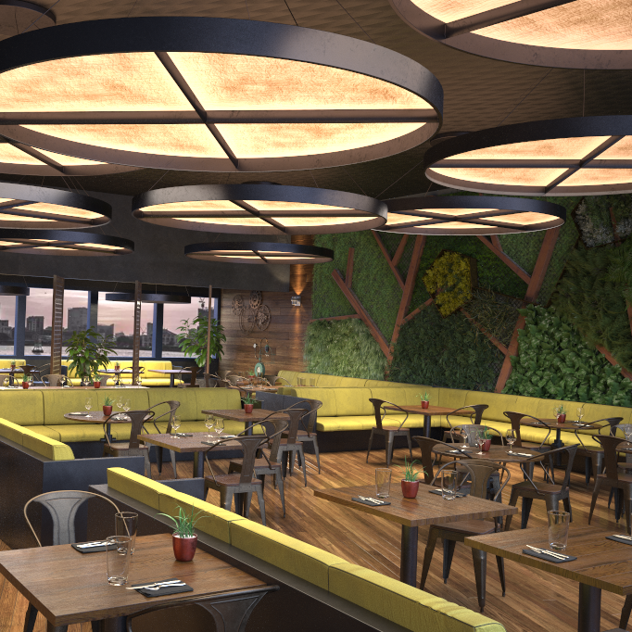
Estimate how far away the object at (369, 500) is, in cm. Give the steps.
Edges: (352, 496), (388, 505)
True span ≈ 22.5 cm
Span in the image = √((388 - 352)² + (505 - 496)²) = 37 px
Focal length ≈ 820 px
Depth = focal length · true span / span in the image = 820 · 22.5 / 37 = 498.6 cm
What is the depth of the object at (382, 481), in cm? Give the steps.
Edges: (383, 467), (382, 498)
True span ≈ 19.9 cm
Span in the image = √((383 - 382)² + (498 - 467)²) = 31 px
Depth = focal length · true span / span in the image = 820 · 19.9 / 31 = 526.4 cm
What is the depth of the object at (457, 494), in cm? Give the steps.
Edges: (429, 490), (467, 495)
True span ≈ 25.3 cm
Span in the image = √((467 - 429)² + (495 - 490)²) = 38 px
Depth = focal length · true span / span in the image = 820 · 25.3 / 38 = 545.9 cm
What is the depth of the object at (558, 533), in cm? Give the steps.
Edges: (559, 510), (555, 550)
True span ≈ 19.8 cm
Span in the image = √((559 - 555)² + (550 - 510)²) = 40 px
Depth = focal length · true span / span in the image = 820 · 19.8 / 40 = 405.9 cm
